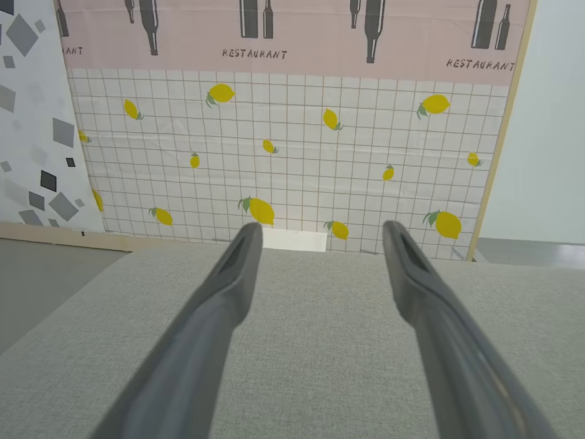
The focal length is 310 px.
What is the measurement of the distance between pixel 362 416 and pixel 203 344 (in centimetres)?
22.0

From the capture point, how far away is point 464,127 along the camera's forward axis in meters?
0.803

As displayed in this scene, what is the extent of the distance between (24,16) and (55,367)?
1048 mm

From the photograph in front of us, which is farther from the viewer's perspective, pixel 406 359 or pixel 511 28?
pixel 511 28

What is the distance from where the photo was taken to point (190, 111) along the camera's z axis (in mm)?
897

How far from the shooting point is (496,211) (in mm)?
1065

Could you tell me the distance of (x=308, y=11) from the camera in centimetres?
74.3

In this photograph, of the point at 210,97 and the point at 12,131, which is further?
the point at 12,131

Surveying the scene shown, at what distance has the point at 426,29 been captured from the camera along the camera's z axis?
28.47 inches

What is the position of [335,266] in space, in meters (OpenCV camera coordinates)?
(0.062, 0.067, 0.435)

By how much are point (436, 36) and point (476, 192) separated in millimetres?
448

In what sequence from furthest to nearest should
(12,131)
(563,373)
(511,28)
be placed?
(12,131) → (511,28) → (563,373)

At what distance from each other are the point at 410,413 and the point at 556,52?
1.146 meters

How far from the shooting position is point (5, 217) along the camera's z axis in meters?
1.207

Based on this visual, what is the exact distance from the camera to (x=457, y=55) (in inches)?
29.02

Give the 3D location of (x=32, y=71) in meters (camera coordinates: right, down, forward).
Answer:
(-0.784, -0.447, 0.909)

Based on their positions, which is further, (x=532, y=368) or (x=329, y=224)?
(x=329, y=224)

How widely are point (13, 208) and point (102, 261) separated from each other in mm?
427

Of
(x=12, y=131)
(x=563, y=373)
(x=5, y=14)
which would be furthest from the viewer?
(x=12, y=131)

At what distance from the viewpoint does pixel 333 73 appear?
2.618 feet

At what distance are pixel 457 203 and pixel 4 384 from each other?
3.285 ft

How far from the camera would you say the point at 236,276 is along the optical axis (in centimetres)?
8.2

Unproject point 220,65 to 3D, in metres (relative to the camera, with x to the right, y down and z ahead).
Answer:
(-0.197, -0.424, 0.829)
